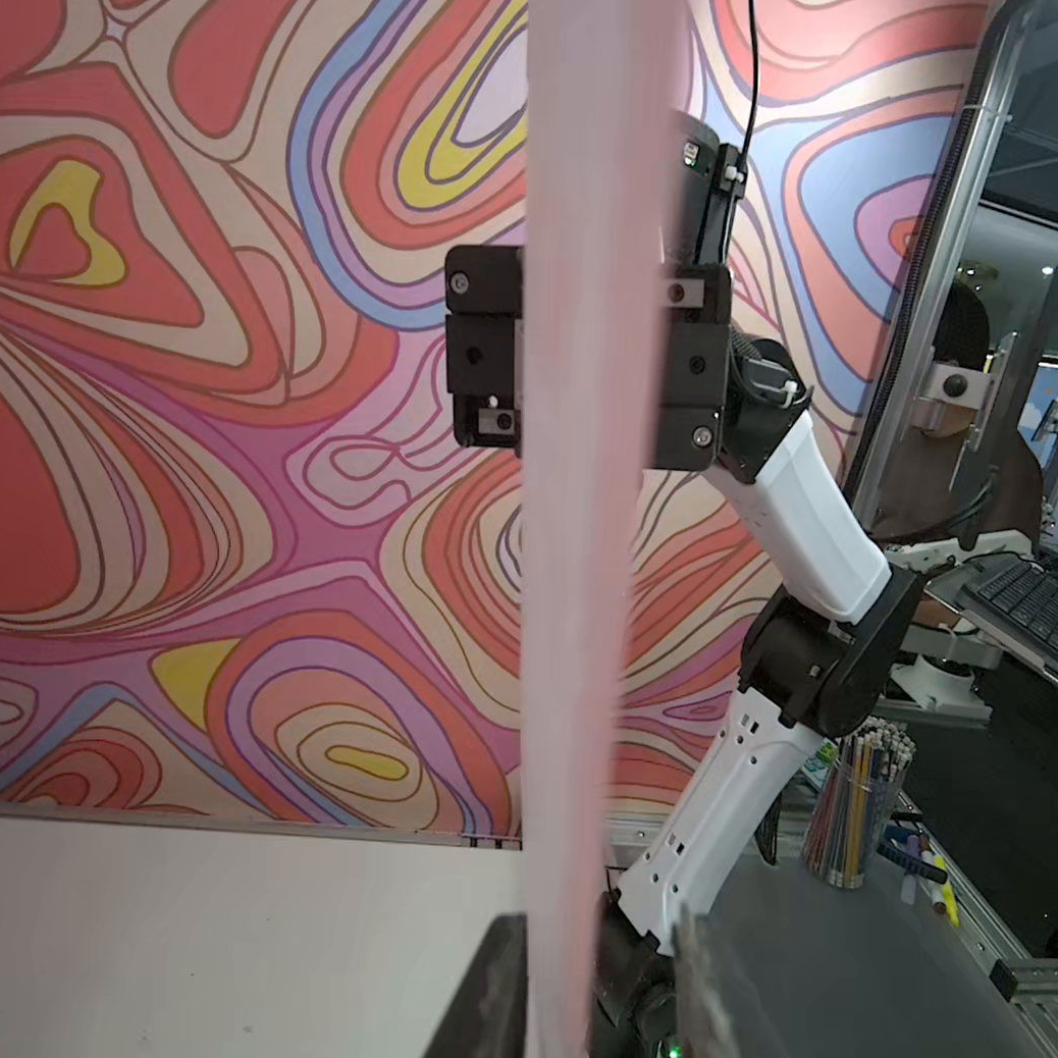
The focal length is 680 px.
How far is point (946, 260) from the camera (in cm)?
69.3
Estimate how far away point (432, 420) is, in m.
0.684
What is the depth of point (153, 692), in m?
0.734
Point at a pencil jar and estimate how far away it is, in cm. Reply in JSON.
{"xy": [861, 783], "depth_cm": 80.2}
